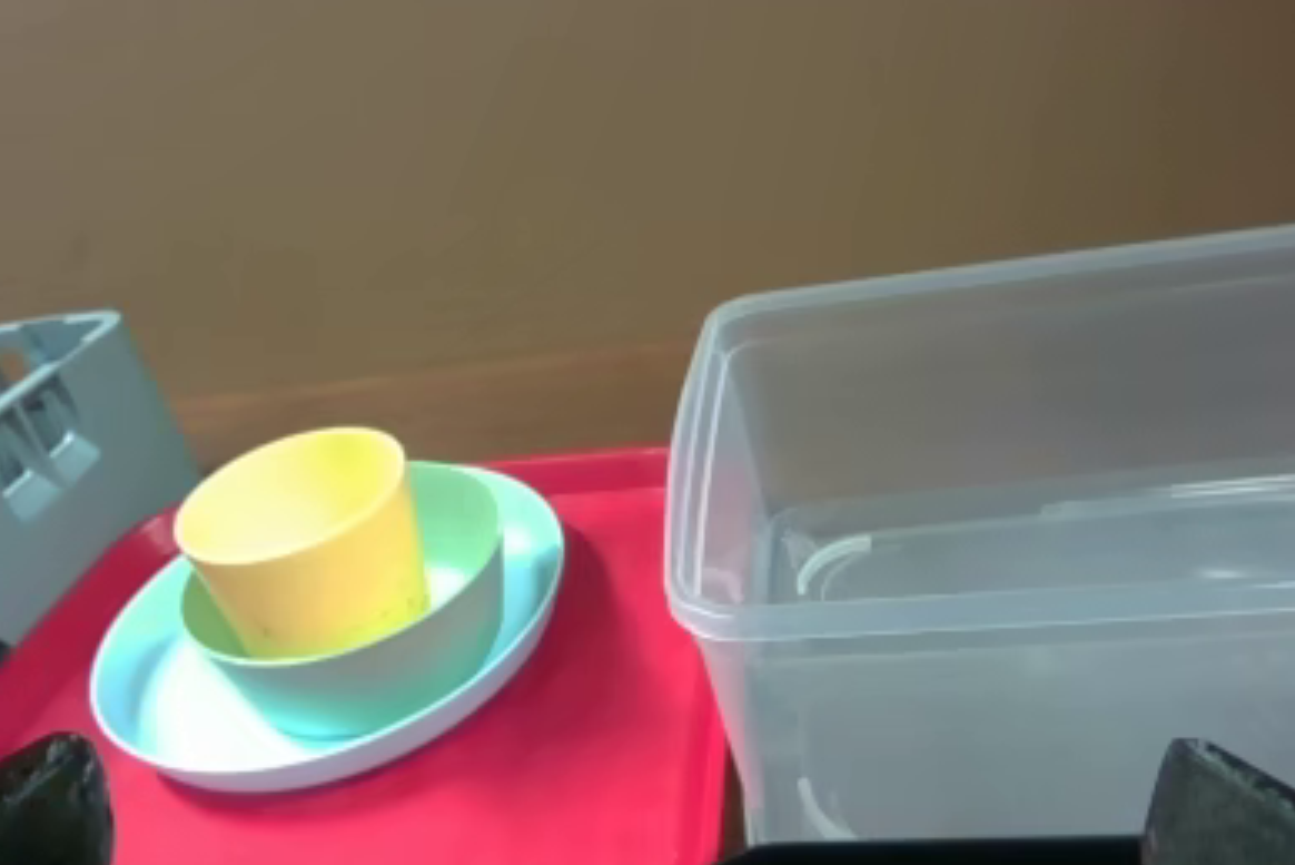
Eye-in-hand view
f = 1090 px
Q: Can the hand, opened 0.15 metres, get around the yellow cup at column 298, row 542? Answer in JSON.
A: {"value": true}
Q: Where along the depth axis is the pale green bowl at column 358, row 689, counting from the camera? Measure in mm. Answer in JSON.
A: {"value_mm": 346}
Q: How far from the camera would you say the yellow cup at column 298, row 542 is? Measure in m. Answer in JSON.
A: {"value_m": 0.35}
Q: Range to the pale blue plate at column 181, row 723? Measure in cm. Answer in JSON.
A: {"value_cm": 39}
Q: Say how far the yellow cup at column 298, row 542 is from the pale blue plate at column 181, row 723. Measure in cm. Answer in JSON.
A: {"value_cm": 10}
